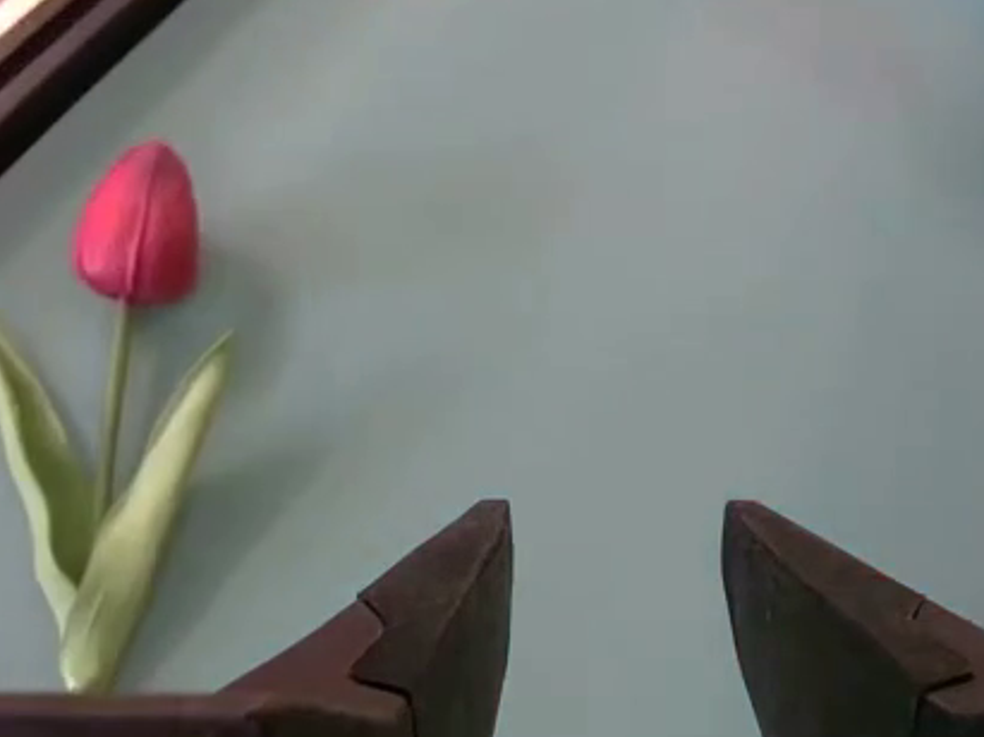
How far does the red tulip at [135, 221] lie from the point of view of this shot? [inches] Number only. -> 8.3
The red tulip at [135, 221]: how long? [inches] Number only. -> 1.7
